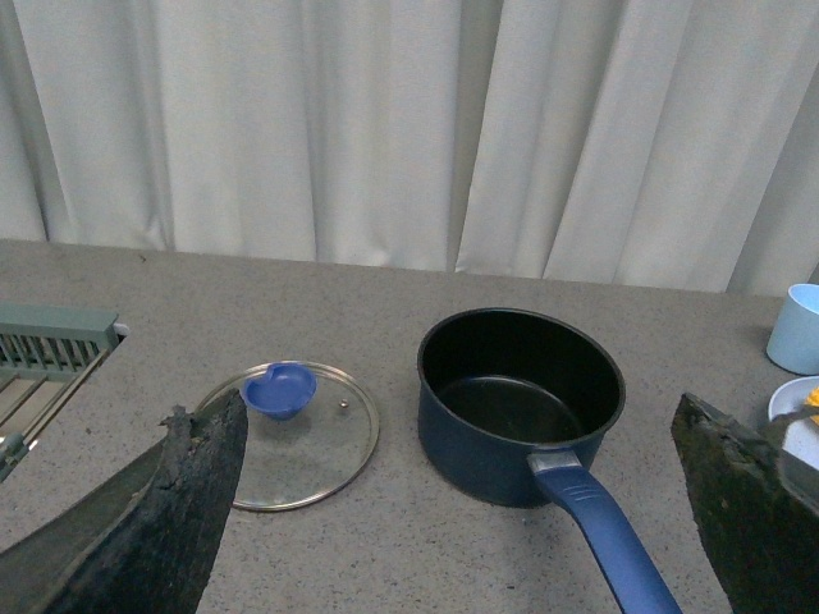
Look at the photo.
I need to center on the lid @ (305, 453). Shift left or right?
The lid @ (305, 453)? left.

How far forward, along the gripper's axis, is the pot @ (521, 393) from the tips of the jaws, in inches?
12.9 in along the approach axis.

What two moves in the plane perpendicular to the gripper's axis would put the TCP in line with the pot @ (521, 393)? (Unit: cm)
Shift 10.5 cm right and 25.5 cm down.

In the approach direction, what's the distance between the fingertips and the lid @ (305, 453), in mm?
244 mm more.

